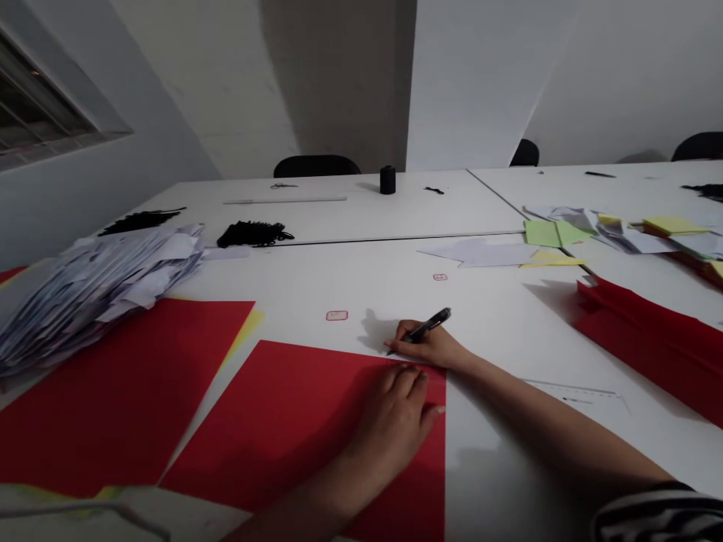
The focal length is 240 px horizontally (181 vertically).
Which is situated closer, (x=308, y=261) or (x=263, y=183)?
(x=308, y=261)

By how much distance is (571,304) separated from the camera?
409 mm

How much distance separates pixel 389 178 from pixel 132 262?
2.295 ft

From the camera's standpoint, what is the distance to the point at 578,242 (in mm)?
549

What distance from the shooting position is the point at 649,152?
5.707 feet

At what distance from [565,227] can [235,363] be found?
32.87 inches

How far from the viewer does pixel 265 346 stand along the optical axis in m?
0.399

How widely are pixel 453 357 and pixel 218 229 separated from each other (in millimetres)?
694

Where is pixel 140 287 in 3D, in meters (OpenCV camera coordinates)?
(-0.344, 0.035, 0.404)

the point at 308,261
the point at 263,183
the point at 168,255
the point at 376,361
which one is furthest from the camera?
the point at 263,183

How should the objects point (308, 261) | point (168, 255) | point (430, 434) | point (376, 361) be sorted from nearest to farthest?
point (430, 434) → point (376, 361) → point (168, 255) → point (308, 261)

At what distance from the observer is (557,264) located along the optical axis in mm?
500

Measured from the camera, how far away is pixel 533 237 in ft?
1.883

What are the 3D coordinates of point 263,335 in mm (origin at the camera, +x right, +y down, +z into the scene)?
(-162, 142, 413)

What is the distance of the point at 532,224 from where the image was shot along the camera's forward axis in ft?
2.001

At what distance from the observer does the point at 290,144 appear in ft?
5.075

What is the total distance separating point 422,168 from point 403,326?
0.960 metres

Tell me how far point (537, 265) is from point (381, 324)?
0.395 metres

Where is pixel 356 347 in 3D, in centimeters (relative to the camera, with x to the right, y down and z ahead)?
(-0.5, 16.1, 38.1)

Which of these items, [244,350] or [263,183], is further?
[263,183]

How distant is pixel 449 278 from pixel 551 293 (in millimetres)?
197

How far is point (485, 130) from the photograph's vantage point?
0.841 m
